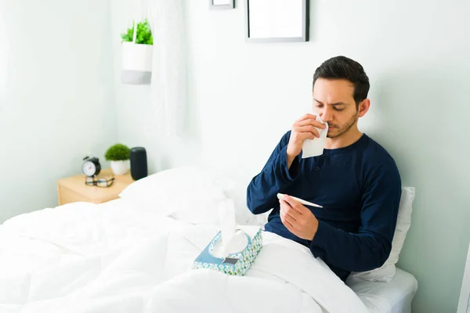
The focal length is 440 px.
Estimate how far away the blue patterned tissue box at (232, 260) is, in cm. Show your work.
Endpoints: (200, 252), (259, 252)
Physical size ~ 17.2 cm
Apparent size = 259 - 200 = 59 px
Depth = focal length * physical size / apparent size = 440 * 17.2 / 59 = 128.3 cm
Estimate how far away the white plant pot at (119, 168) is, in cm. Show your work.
Endpoints: (110, 167), (130, 167)
Physical size ~ 11.9 cm
Apparent size = 130 - 110 = 20 px
Depth = focal length * physical size / apparent size = 440 * 11.9 / 20 = 261.8 cm
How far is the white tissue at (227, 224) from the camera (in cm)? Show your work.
Endpoints: (225, 199), (229, 252)
Physical size ~ 16.2 cm
Apparent size = sqrt((229 - 225)**2 + (252 - 199)**2) = 53 px
Depth = focal length * physical size / apparent size = 440 * 16.2 / 53 = 134.5 cm
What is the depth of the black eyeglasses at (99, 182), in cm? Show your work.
Endpoints: (85, 181), (113, 182)
Physical size ~ 16.5 cm
Apparent size = sqrt((113 - 85)**2 + (182 - 181)**2) = 28 px
Depth = focal length * physical size / apparent size = 440 * 16.5 / 28 = 259.3 cm
